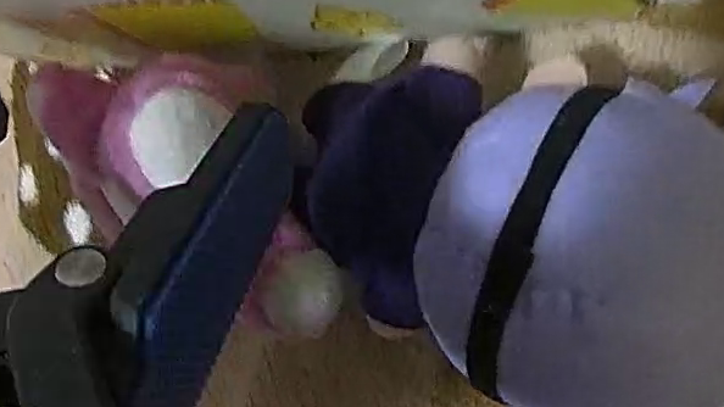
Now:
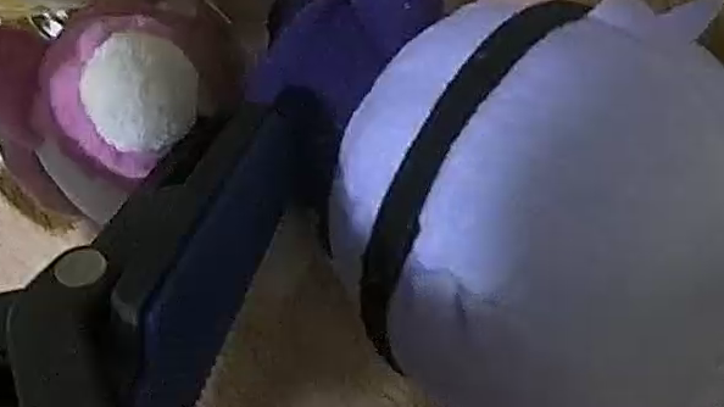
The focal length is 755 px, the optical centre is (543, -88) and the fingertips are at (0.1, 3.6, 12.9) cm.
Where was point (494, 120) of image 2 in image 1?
[586, 169]
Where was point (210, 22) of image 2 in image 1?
[259, 87]
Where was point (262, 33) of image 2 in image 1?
[306, 103]
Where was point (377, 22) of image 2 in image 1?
[433, 107]
